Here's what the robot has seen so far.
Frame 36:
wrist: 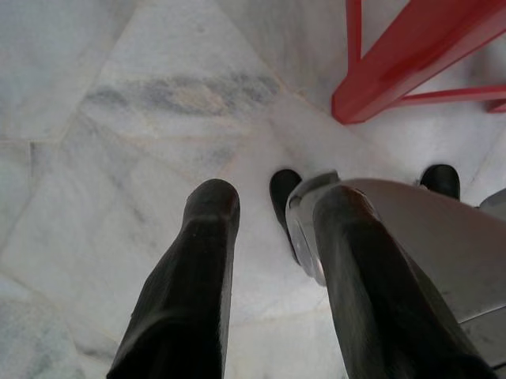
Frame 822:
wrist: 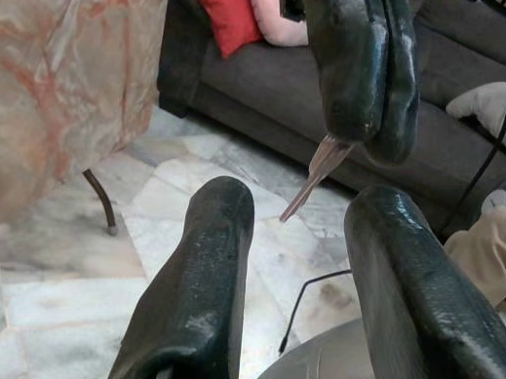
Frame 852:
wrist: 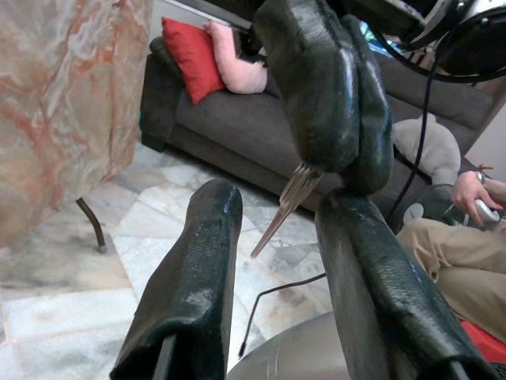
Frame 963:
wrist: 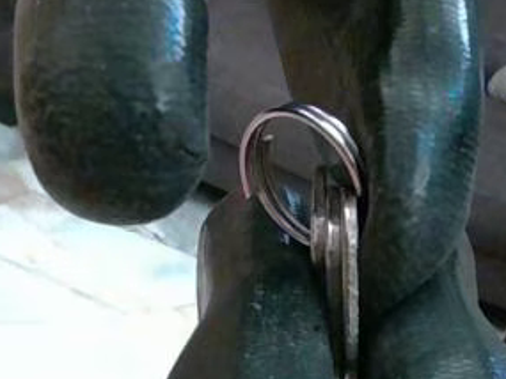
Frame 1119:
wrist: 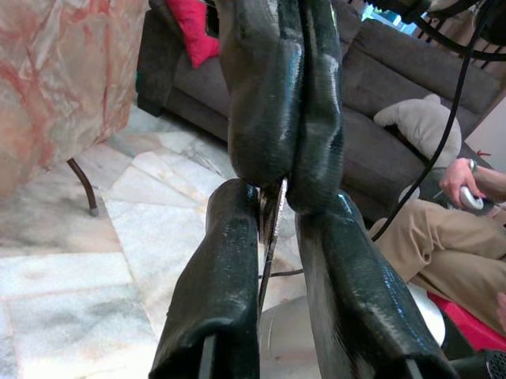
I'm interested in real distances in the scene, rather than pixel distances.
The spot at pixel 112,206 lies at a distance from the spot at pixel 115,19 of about 539mm.
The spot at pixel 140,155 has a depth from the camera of 1256mm.
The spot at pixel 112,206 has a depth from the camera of 1006mm.
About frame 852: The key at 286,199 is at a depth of 117mm.
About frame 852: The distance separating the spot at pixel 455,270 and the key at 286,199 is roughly 838mm.
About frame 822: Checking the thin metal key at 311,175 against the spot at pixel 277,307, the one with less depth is the thin metal key at 311,175.
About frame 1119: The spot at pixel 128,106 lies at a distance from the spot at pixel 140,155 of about 323mm.
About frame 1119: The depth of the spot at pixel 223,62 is 83mm.
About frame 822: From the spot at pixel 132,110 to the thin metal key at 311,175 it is 896mm.
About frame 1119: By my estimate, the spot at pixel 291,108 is 73mm from the camera.
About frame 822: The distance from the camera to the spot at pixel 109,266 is 949mm.
